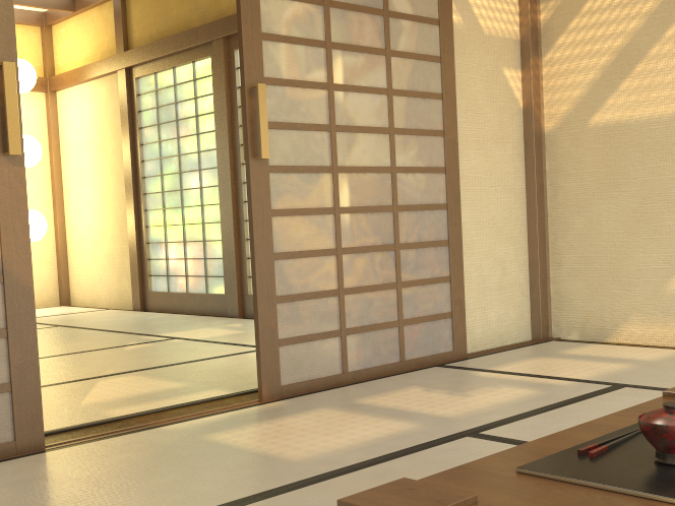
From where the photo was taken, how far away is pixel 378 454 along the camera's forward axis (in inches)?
108

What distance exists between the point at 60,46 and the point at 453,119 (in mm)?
6016

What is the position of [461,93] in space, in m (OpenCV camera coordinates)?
(0.64, -0.83, 4.72)

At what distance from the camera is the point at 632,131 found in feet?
15.5

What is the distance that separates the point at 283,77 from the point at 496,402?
1587mm

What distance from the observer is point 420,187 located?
435 centimetres

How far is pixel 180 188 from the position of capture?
25.7ft

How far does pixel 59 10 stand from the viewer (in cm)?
877

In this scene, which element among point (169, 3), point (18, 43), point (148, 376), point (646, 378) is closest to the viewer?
point (646, 378)

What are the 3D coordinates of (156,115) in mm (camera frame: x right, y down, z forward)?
(-1614, -1224, 8061)

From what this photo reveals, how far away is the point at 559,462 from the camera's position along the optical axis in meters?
1.30

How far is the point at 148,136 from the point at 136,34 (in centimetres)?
93

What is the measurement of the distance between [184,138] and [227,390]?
420cm

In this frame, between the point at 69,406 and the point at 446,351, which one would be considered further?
the point at 446,351

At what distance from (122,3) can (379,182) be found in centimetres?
501

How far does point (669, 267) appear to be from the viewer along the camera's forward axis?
4614 millimetres

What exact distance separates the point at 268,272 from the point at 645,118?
2242 mm

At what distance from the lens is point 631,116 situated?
186 inches

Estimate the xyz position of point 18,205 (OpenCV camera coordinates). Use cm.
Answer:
(-105, -16, 299)

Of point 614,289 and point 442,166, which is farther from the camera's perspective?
point 614,289

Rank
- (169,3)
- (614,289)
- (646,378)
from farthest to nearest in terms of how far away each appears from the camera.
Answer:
(169,3) > (614,289) > (646,378)

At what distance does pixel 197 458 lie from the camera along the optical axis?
2794 millimetres
